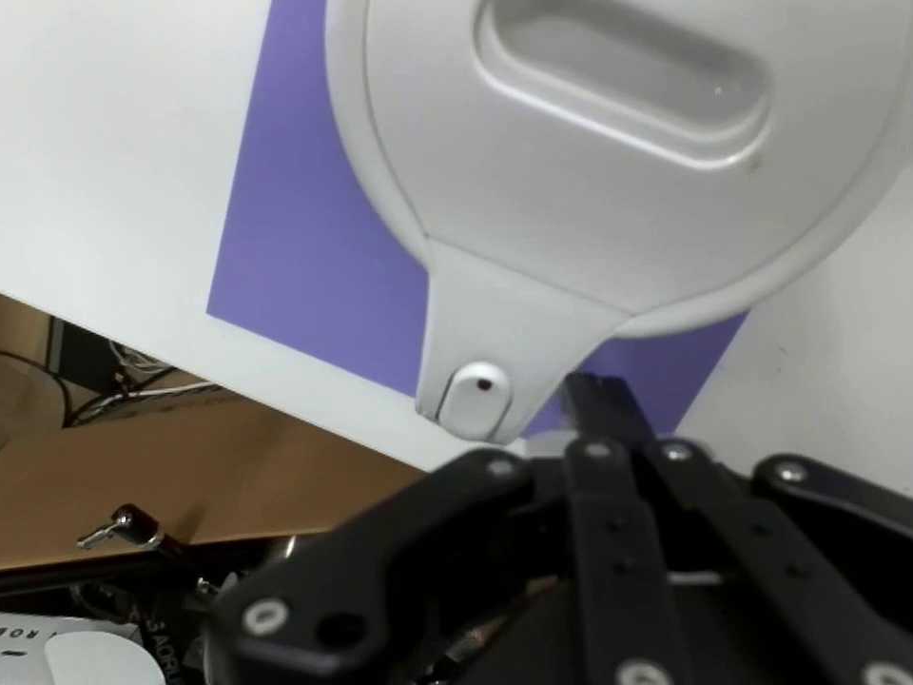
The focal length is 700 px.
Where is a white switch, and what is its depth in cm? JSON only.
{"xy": [475, 402], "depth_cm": 18.5}
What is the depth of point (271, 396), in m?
0.40
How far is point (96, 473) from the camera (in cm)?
95.2
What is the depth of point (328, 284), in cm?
36.2
